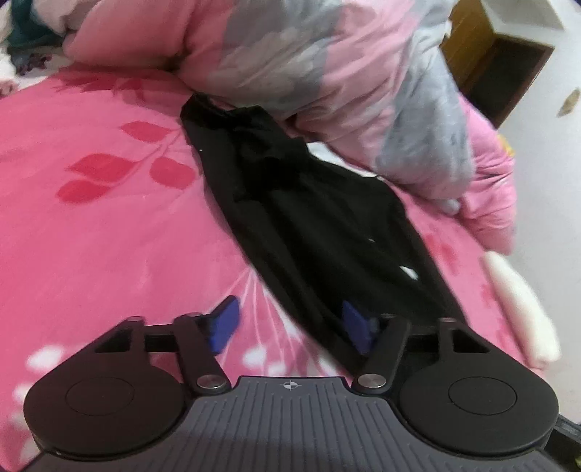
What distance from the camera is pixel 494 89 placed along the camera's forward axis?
5.328 feet

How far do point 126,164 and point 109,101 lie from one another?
11.9 centimetres

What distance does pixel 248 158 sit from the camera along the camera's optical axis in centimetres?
24.4

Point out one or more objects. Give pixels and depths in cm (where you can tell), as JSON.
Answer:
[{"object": "black garment", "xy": [309, 218]}, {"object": "pink floral bedspread", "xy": [109, 225], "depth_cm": 14.5}, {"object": "brown wooden cabinet", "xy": [500, 61]}, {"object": "white roll", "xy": [522, 309]}]

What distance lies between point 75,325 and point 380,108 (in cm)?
44.3

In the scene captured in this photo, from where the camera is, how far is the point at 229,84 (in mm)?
291

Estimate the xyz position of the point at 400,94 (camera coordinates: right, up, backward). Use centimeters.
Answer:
(17.6, 23.3, -37.2)

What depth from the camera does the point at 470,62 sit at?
5.584ft

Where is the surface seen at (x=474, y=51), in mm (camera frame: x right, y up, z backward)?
(1661, 1699, -1588)

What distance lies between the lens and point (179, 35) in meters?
0.227

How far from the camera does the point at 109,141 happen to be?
0.622 ft

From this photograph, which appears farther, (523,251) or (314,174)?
(523,251)

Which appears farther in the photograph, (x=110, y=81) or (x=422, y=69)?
(x=422, y=69)

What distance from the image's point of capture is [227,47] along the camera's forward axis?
0.242 m

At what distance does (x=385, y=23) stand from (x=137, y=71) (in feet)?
1.170

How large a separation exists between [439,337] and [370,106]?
378 mm

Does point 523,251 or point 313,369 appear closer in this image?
point 313,369

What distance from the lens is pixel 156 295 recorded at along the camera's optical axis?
0.443 feet
